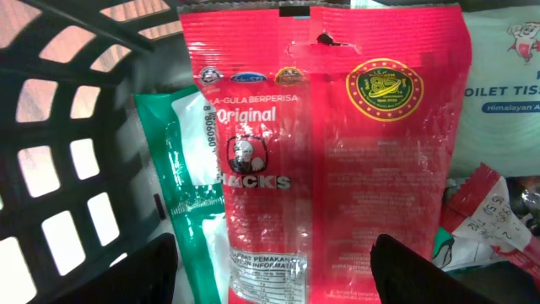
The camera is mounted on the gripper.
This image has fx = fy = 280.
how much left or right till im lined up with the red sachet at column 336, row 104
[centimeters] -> 2.6 to the right
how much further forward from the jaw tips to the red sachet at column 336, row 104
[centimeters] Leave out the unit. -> 3.4
